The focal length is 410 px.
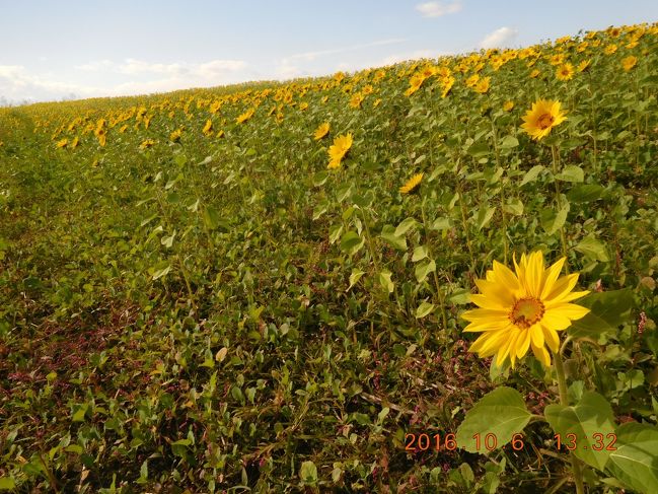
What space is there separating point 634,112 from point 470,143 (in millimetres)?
2793

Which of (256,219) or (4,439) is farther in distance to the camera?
(256,219)

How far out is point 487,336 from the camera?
1130 millimetres

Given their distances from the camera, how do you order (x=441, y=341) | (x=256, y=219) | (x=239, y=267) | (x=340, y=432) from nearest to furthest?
1. (x=340, y=432)
2. (x=441, y=341)
3. (x=239, y=267)
4. (x=256, y=219)

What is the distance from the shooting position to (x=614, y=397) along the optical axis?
5.12 ft

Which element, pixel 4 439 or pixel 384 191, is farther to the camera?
pixel 384 191

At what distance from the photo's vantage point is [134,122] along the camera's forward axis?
823 cm

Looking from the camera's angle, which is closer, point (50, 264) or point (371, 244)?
point (371, 244)

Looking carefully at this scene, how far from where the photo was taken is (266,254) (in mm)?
3182

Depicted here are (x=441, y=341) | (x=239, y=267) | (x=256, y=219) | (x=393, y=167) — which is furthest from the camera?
(x=393, y=167)

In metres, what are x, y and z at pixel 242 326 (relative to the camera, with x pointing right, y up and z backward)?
(-0.52, -0.48, -2.51)

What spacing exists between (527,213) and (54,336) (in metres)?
3.42

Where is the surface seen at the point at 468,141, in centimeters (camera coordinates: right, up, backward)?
(92, 69, -270)

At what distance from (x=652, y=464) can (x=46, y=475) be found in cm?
221

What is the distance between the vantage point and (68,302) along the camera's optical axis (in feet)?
10.2

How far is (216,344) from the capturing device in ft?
8.11

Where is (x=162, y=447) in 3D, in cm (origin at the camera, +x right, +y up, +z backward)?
(-77, -93, -192)

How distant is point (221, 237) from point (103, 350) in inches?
52.0

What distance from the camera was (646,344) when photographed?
1756mm

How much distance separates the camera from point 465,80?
20.2 feet

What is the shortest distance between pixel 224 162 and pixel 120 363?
3.71 meters

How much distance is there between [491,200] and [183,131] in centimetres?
629

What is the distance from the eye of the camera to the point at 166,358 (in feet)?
7.93
